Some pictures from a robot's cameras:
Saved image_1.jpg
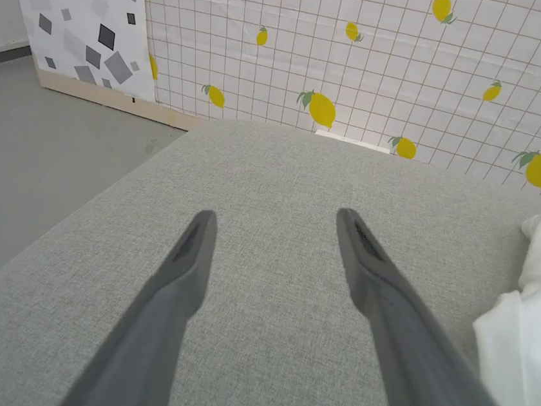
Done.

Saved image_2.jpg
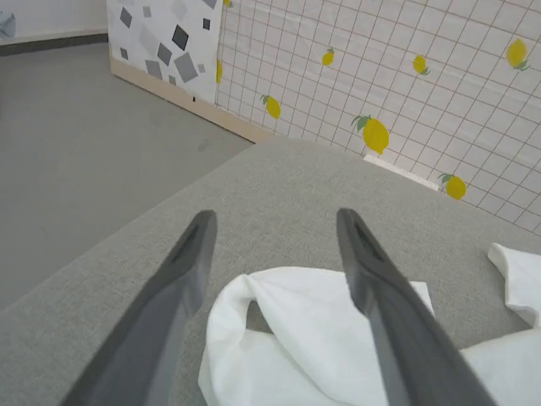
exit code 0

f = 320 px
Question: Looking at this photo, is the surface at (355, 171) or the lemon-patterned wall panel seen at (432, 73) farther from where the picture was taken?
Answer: It's the lemon-patterned wall panel seen at (432, 73).

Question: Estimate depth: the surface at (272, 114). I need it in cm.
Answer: About 106.1 cm.

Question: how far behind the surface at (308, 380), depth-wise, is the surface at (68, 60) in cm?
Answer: The gap is 129.5 cm.

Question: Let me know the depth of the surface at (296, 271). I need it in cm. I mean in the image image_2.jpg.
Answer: 25.1 cm.

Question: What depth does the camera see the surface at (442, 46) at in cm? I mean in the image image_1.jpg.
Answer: The depth is 73.3 cm.

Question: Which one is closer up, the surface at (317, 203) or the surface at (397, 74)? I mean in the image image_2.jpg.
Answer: The surface at (317, 203) sits closer.

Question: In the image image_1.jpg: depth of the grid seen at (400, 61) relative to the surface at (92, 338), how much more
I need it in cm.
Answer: by 60.5 cm

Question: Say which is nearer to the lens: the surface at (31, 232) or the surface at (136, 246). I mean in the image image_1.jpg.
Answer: The surface at (136, 246) is in front.

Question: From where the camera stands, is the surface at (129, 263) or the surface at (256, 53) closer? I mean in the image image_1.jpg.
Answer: The closer one is the surface at (129, 263).

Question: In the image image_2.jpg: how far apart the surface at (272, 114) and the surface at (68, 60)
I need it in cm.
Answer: Straight line: 114.3 cm.

